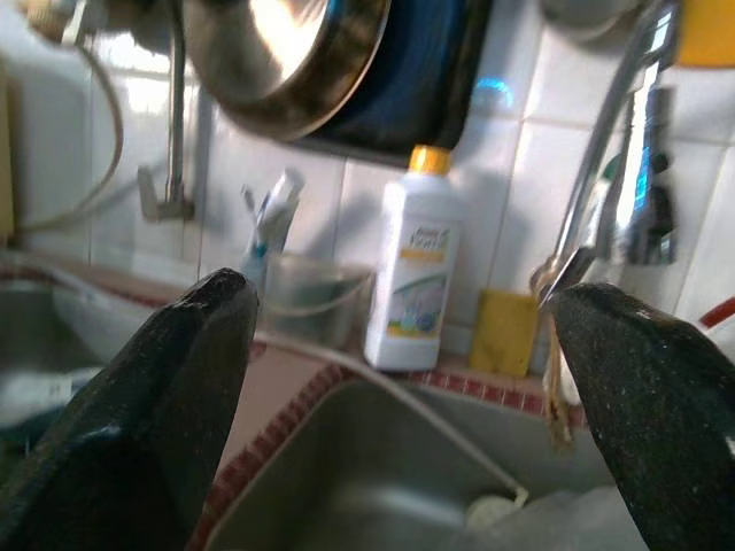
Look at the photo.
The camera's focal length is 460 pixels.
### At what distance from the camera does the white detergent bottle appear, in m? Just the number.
0.45

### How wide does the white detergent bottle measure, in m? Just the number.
0.07

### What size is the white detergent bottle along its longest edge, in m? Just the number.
0.22

